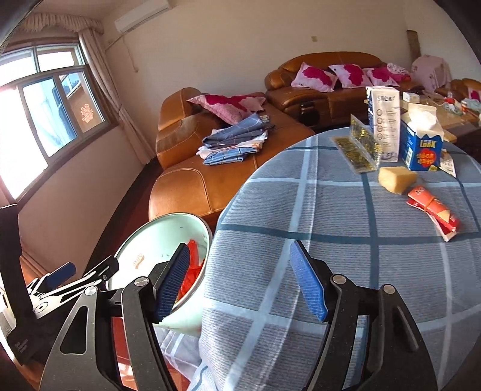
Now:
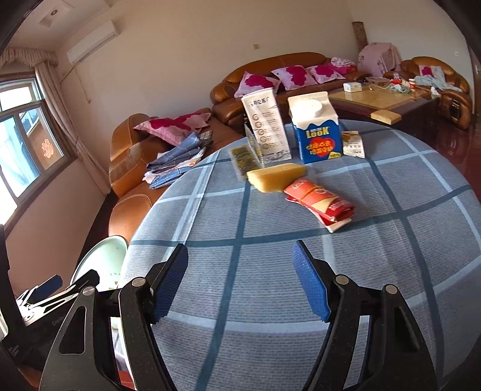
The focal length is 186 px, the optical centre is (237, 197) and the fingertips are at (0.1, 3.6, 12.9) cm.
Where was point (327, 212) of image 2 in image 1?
[450, 222]
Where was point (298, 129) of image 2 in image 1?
[416, 136]
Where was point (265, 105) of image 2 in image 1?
[390, 103]
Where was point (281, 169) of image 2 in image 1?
[406, 172]
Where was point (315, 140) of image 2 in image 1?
[424, 150]
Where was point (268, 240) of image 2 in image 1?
[401, 242]
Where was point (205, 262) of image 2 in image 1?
[342, 262]
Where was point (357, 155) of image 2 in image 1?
[451, 173]
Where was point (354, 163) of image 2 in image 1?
[449, 180]
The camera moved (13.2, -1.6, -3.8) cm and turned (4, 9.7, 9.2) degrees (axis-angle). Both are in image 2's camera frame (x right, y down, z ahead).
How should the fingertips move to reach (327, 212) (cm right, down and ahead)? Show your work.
Match in image 1: (450, 222)
Lens distortion: too large to triangulate
Depth ≈ 17.7 cm
Right of the camera ≈ 9.3 cm
Down from the camera ≈ 1.6 cm
Offset = (right, down, depth) − fingertips = (9.3, 1.6, 17.7) − (0.1, 3.6, 12.9) = (9.2, -2.0, 4.8) cm
Between the fingers? no
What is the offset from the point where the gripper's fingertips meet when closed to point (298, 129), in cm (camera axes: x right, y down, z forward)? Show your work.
Match in image 1: (416, 136)
Lens distortion: too large to triangulate
Depth ≈ 26.2 cm
Right of the camera ≈ 9.3 cm
Down from the camera ≈ -10.4 cm
Offset = (right, down, depth) − fingertips = (9.3, -10.4, 26.2) − (0.1, 3.6, 12.9) = (9.2, -14.0, 13.3) cm
Between the fingers? no
